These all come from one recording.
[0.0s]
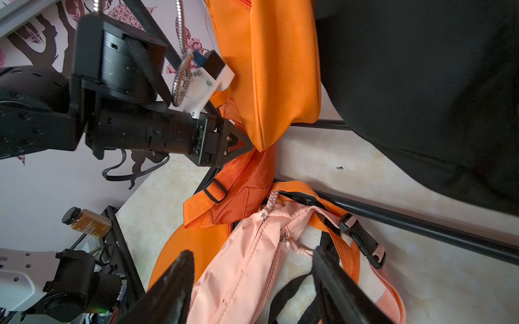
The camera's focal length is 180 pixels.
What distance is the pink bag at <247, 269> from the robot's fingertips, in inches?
The pink bag at <247, 269> is located 7.2 inches from the end effector's fingertips.
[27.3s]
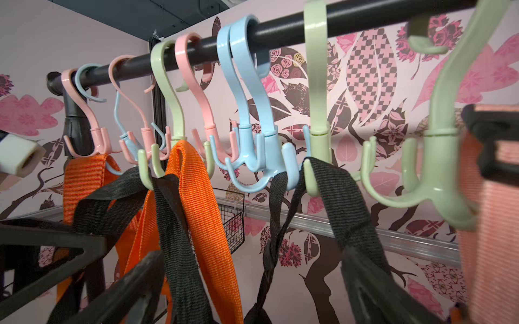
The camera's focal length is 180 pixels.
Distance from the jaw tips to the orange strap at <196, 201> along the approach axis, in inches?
The orange strap at <196, 201> lies ahead of the gripper tips, along the gripper axis, by 2.2 inches.
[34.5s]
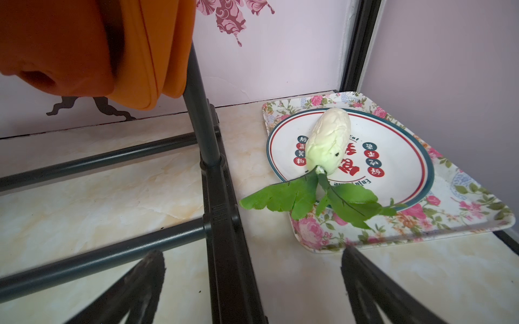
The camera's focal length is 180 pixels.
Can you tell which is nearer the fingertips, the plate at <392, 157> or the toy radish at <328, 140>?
Between the plate at <392, 157> and the toy radish at <328, 140>, the closer to the fingers is the toy radish.
